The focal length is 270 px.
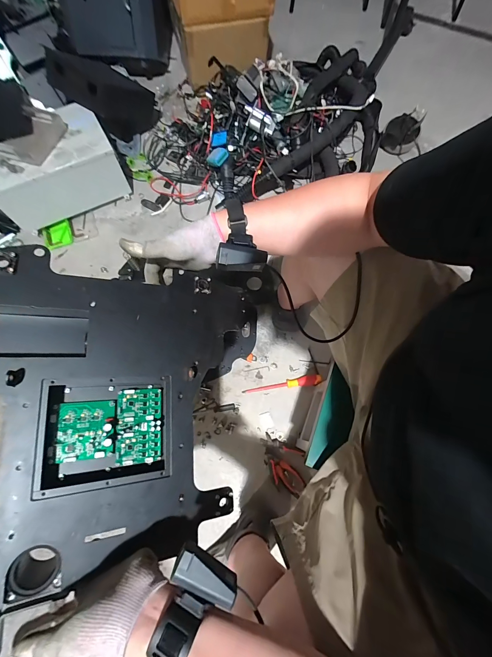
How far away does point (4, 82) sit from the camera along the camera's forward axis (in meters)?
1.008

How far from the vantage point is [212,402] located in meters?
0.878

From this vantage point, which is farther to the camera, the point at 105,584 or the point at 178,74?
the point at 178,74

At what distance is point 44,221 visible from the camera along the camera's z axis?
105.3 centimetres

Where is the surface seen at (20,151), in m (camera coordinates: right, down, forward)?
(-0.745, -0.582, 0.912)

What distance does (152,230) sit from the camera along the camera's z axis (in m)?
1.082

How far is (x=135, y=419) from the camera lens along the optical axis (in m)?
0.423

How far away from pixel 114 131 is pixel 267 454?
1.373 metres

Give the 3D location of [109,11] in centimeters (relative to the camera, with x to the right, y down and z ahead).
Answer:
(-54.8, -126.8, 112.4)

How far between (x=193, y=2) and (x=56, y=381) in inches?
57.88

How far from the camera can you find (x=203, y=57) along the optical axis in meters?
1.161

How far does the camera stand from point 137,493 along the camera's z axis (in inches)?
15.01

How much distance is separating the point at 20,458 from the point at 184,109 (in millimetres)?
1463

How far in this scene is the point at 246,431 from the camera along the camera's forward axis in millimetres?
850

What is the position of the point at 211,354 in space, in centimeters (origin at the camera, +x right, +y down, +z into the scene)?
(-6.0, 4.5, 47.7)

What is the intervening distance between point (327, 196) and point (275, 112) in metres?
0.934

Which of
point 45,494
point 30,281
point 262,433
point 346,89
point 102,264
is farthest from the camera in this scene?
point 346,89

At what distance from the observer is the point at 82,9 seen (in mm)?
1110

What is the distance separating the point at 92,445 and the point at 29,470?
0.075m

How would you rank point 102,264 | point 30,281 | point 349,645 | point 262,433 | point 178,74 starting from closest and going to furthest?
point 349,645 → point 30,281 → point 262,433 → point 102,264 → point 178,74

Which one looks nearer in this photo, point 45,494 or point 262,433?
point 45,494

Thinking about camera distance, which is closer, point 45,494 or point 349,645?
point 349,645

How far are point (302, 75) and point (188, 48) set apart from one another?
1.604 ft
